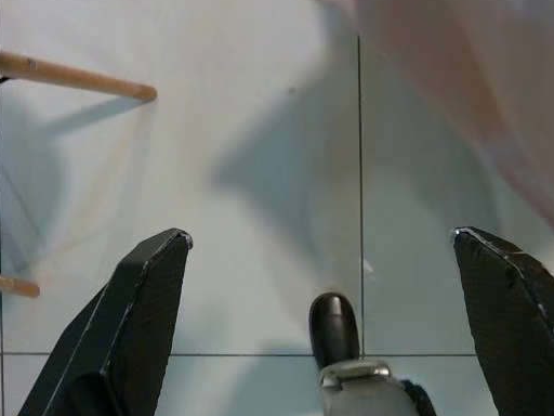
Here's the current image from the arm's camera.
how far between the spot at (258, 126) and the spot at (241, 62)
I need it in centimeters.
The straight-line distance between the spot at (258, 126) and the spot at (241, 62) is 10.3 cm.
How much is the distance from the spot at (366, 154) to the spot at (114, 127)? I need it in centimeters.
The spot at (366, 154) and the spot at (114, 127) are 39.3 cm apart.
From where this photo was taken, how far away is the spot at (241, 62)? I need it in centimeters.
The distance from the camera to the spot at (241, 62) comes out to 68.0 cm.
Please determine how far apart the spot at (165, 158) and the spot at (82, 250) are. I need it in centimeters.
The 3D distance between the spot at (165, 158) and the spot at (82, 250) comes to 19.6 cm.
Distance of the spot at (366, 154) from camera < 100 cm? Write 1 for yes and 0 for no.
1
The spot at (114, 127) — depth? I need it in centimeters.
The spot at (114, 127) is at a depth of 69.5 cm.
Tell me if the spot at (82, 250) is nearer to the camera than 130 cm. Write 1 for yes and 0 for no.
1
